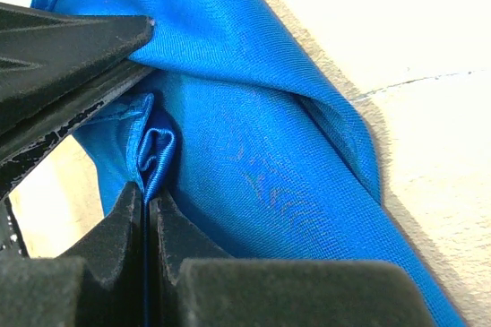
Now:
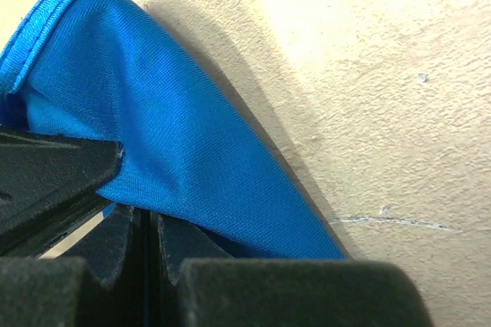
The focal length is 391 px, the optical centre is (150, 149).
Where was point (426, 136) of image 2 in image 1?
out of view
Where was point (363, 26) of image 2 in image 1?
out of view
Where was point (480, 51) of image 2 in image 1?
out of view
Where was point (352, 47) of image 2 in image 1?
out of view
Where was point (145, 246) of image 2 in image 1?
on the gripper
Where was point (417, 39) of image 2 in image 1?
out of view
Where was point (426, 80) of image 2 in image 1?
out of view
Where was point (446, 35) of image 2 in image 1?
out of view
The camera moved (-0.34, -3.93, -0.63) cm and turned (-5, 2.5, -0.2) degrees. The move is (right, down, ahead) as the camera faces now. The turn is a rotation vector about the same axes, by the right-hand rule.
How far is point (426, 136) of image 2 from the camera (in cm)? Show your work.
Match in image 1: out of view, so can't triangulate
Depth by eye: about 8.4 cm
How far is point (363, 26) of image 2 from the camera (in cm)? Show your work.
Match in image 1: out of view, so can't triangulate
Depth by eye: about 8.9 cm
